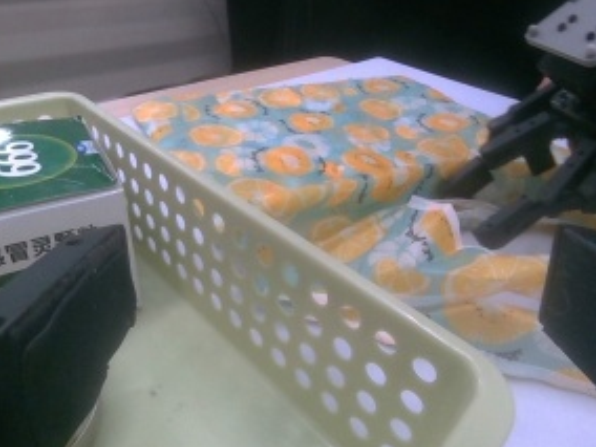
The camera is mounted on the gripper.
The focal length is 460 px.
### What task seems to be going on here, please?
Possibly handling the patterned material

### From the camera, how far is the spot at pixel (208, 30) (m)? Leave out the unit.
1.742

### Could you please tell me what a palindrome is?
A palindrome is a word or phrase that reads the same forwards and backwards, such as "level".

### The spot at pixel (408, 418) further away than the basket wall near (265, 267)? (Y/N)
N.

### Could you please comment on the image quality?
The image is somewhat soft and grainy, with a slightly hazy look.

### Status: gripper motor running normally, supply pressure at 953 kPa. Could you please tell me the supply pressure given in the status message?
953 kPa

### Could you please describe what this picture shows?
A pale green perforated basket holding a green and white box sits beside fruit-patterned material on a white surface, with black robotic gripper parts in view.

